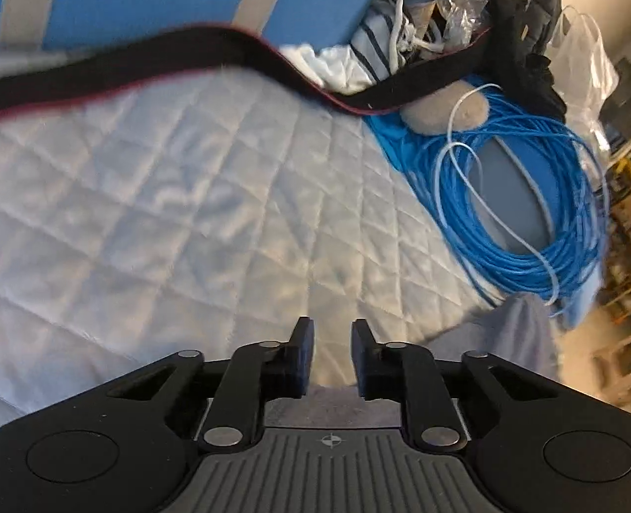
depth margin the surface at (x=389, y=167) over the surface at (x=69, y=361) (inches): 11.4
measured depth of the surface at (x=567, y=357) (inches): 62.8
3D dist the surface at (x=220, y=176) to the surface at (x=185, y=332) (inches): 4.6
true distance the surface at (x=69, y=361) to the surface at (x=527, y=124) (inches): 23.6
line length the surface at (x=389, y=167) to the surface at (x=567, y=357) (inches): 72.4
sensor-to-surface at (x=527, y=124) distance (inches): 18.4
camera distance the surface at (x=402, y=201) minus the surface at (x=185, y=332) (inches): 8.5
